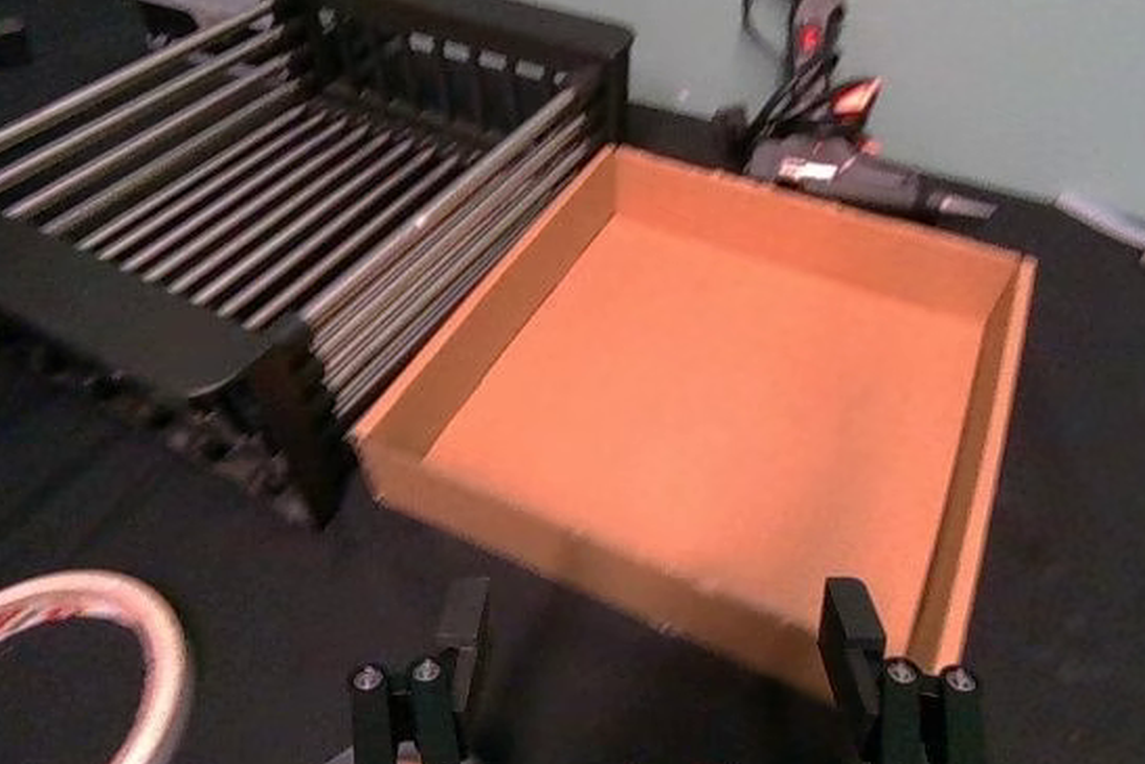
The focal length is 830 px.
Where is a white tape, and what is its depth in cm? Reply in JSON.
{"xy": [118, 599], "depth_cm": 26.8}
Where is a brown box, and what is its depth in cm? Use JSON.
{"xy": [723, 394], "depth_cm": 34.3}
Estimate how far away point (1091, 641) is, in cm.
26.7
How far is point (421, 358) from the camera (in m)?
0.301
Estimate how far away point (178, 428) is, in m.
0.322
